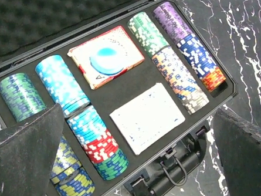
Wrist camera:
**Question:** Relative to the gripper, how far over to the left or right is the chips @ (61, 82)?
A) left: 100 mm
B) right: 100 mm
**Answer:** A

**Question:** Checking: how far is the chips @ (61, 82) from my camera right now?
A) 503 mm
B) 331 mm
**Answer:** B

